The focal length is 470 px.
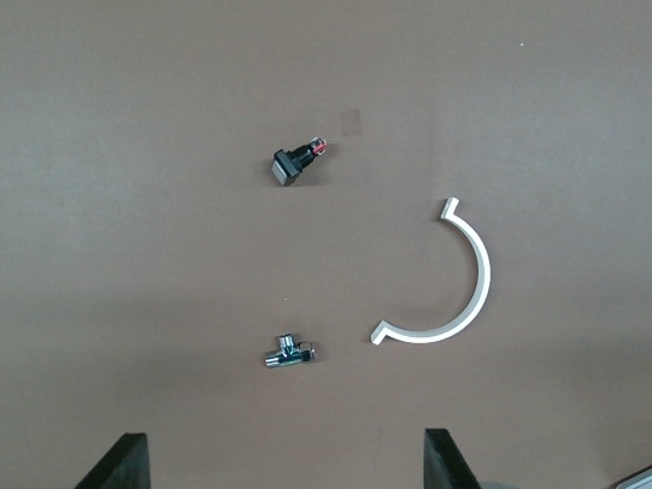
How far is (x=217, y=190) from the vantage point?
0.564 metres

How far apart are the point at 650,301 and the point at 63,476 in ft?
2.539

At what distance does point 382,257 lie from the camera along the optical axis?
567mm

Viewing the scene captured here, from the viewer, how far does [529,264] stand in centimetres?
56.5

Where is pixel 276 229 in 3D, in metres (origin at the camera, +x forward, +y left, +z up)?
(0.566, 0.060, 0.018)

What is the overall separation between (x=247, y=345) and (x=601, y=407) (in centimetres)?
44.8

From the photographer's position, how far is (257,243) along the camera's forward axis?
56.8 centimetres

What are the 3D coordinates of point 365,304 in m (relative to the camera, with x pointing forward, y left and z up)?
(0.570, -0.048, -0.073)

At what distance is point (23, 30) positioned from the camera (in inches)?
21.81

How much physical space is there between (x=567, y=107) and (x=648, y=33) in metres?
0.120

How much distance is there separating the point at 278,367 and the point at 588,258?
0.399 m

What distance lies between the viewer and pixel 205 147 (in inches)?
22.08

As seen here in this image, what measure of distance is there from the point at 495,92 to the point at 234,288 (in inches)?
15.27

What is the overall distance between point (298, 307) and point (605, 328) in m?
0.377

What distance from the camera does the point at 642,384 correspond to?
22.51 inches

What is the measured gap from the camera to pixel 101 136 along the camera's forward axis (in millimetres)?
561

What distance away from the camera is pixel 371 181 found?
56.1 cm

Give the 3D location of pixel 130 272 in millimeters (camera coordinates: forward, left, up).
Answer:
(571, 242, -35)
